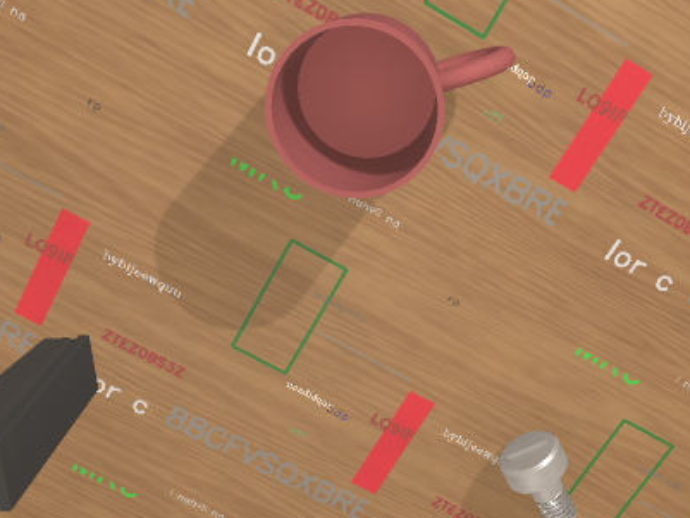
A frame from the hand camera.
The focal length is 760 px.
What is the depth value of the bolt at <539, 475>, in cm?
43 cm.
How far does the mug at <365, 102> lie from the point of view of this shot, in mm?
399 mm.
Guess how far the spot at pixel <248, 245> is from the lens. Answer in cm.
44 cm.
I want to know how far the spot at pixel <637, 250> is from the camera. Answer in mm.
415 mm.
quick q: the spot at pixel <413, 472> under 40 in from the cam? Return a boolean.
True
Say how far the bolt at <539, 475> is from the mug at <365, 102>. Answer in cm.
23 cm.
